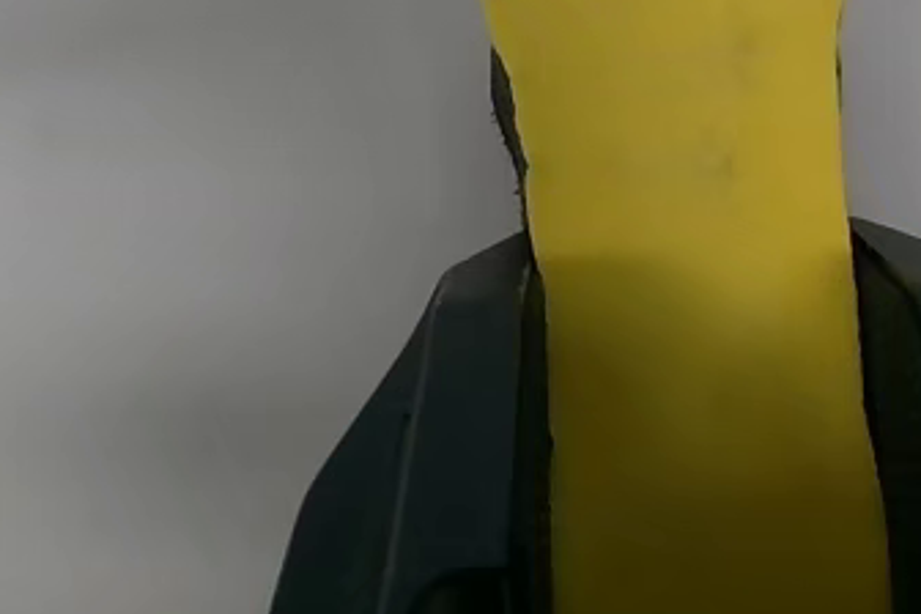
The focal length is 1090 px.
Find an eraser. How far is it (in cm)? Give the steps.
Pixel: (689, 311)
Opposite edges: (545, 305), (851, 282)
Apparent size = sqrt((851 - 545)**2 + (305 - 282)**2) = 307 px
Physical size ~ 2.4 cm
Depth = focal length * physical size / apparent size = 1090 * 2.4 / 307 = 8.5 cm
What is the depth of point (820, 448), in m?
0.081
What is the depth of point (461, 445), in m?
0.066
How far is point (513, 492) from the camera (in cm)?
6.3
